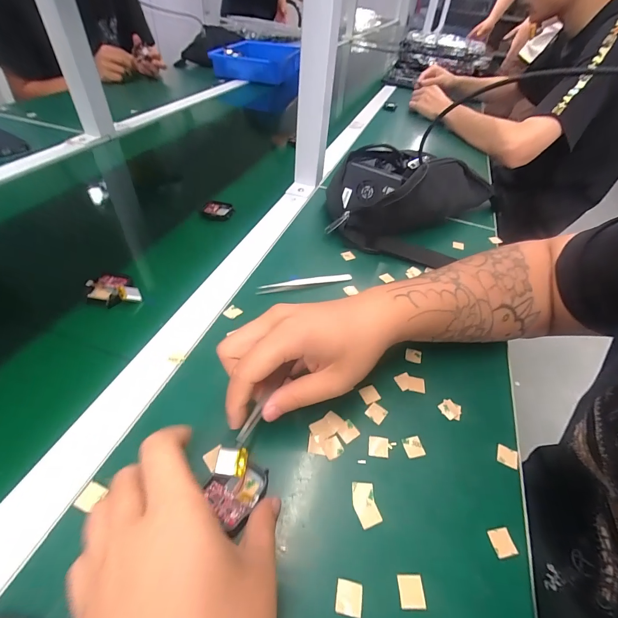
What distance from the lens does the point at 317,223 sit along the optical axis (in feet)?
1.63

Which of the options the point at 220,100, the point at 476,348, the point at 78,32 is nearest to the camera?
the point at 476,348

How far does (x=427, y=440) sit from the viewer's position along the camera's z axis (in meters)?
0.27

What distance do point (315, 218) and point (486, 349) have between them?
30.2 cm

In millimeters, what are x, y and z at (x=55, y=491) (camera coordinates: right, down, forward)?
(-169, 122, 219)

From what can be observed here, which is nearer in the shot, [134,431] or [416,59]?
[134,431]

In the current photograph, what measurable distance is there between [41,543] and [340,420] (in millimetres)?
209

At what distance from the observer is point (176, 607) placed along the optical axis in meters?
0.13

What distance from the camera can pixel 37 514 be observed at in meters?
0.21

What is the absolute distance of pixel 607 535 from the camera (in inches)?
8.14

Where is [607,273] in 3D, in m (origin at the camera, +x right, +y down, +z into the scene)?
(0.230, -0.027, 0.253)

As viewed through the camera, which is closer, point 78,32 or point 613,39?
point 78,32

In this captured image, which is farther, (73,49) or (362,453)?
(73,49)

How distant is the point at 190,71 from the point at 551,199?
129.4 cm

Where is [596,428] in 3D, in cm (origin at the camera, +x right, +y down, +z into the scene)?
(17.1, 7.1, 19.5)

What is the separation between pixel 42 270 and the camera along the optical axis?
0.92 meters

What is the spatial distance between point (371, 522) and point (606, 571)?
0.14m

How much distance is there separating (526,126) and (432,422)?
29.29 inches

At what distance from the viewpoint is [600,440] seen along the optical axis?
18.7 cm

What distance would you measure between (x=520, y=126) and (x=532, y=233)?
0.42 metres

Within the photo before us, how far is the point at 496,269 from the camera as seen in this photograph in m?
0.31

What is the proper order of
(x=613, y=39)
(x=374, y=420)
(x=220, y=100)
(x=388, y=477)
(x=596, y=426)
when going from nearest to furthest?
(x=596, y=426)
(x=388, y=477)
(x=374, y=420)
(x=613, y=39)
(x=220, y=100)

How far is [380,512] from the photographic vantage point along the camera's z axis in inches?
9.07
